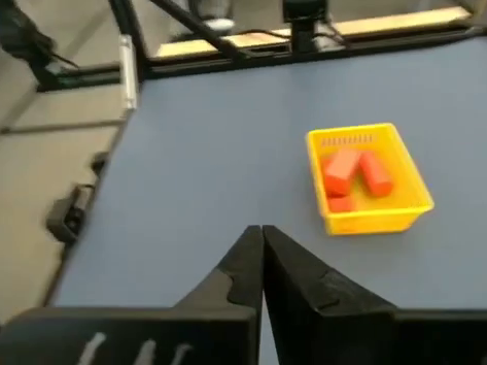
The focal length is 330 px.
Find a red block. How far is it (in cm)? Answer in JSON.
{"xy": [378, 180], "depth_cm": 41.3}
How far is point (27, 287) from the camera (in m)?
1.359
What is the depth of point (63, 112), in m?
2.372
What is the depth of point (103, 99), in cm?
242.6
